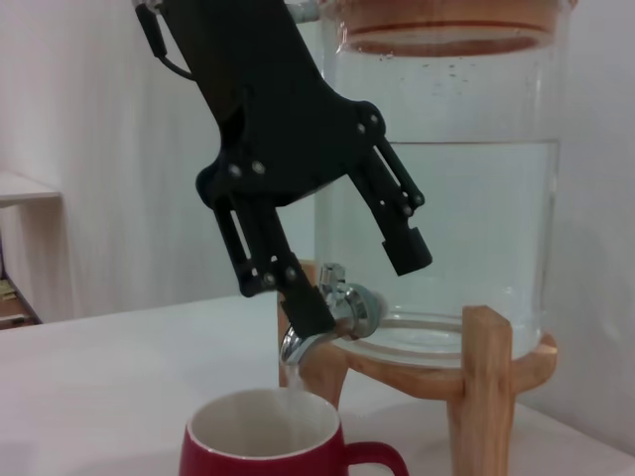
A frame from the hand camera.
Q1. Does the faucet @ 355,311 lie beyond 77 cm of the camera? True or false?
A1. false

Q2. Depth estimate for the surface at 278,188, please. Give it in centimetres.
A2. That's 25.0 cm.

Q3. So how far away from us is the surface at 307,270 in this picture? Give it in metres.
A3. Roughly 0.451 m from the viewpoint.

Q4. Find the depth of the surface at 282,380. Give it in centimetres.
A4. It's 47.1 cm away.

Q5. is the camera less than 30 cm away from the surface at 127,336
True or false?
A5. false

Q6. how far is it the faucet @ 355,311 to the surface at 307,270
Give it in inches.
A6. About 3.7 in apart.

